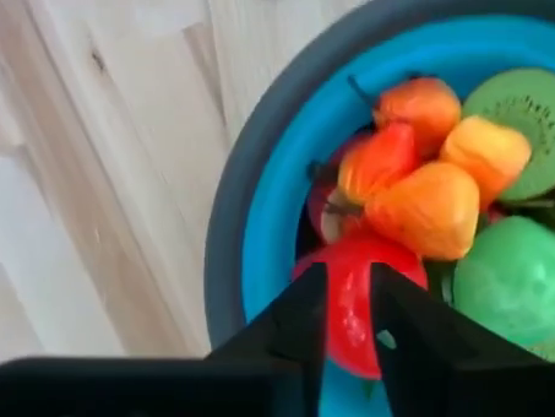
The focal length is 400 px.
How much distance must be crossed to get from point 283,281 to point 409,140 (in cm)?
7.2

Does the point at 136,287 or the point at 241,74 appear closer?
the point at 241,74

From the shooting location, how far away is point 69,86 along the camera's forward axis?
0.245 meters

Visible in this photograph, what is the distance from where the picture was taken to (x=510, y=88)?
0.145 meters

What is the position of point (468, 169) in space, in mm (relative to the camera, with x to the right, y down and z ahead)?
(66, -13, 131)

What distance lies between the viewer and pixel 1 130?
24.7 cm

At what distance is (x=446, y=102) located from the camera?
144 millimetres

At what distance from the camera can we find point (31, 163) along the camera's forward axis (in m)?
0.248

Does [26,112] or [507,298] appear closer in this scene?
[507,298]

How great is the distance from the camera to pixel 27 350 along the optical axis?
25.6 cm

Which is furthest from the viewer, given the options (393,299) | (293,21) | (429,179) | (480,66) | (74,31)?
(74,31)

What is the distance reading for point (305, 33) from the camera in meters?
0.198

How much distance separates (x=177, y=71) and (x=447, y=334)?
0.740ft

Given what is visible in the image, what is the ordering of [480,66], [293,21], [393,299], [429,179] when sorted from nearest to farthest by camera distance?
[393,299] → [429,179] → [480,66] → [293,21]

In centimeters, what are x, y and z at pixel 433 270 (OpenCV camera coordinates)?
(5.9, 2.3, 14.6)

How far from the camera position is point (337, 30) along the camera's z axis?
122 millimetres

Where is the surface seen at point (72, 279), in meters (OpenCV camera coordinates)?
(-0.124, 0.043, 0.253)

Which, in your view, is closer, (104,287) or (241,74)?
(241,74)

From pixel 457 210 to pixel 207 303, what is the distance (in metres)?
0.084

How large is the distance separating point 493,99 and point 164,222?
191mm

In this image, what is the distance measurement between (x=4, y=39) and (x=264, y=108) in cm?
20.5

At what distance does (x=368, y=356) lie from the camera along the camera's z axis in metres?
0.135
